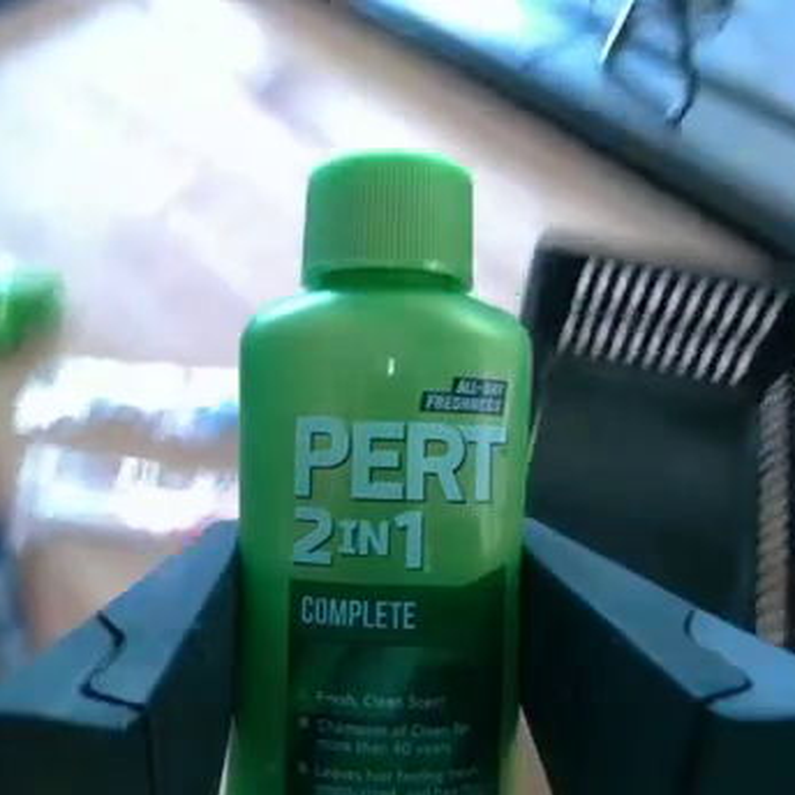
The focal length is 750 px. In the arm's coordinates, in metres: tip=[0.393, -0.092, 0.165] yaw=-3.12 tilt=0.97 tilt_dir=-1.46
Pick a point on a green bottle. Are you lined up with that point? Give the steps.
Green bottle: at (382, 357)
Spot straight below the gripper: (382, 541)
Offset right in the image ≈ 0.002 m
Offset up in the image ≈ 0.007 m
Image right, in the arm's axes = (cos(yaw), sin(yaw)) = (cos(-3.12), sin(-3.12)) = (-1.000, -0.022)
Image up, in the arm's axes = (-sin(yaw), cos(yaw)) = (0.022, -1.000)
Move = offset right × image right + offset up × image up = 0.002 × (-1.000, -0.022) + 0.007 × (0.022, -1.000) = (-0.002, -0.007) m
Target = tip + move = (0.393, -0.092) + (-0.002, -0.007) = (0.391, -0.099) m
Length of the move = √((-0.002)² + (-0.007)²) = 0.007 m
Lined up (within 0.02 m)? 0.007 < 0.02, so yes
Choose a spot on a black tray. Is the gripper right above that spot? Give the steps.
Black tray: at (696, 474)
Spot straight below the gripper: (382, 541)
Offset right in the image ≈ 0.119 m
Offset up in the image ≈ 0.098 m
Image right, in the arm's axes = (cos(yaw), sin(yaw)) = (cos(-3.12), sin(-3.12)) = (-1.000, -0.022)
Image up, in the arm's axes = (-sin(yaw), cos(yaw)) = (0.022, -1.000)
Move = offset right × image right + offset up × image up = 0.119 × (-1.000, -0.022) + 0.098 × (0.022, -1.000) = (-0.117, -0.101) m
Target = tip + move = (0.393, -0.092) + (-0.117, -0.101) = (0.276, -0.193) m
Length of the move = √((-0.117)² + (-0.101)²) = 0.155 m
Lined up (within 0.02 m)? 0.155 ≥ 0.02, so no
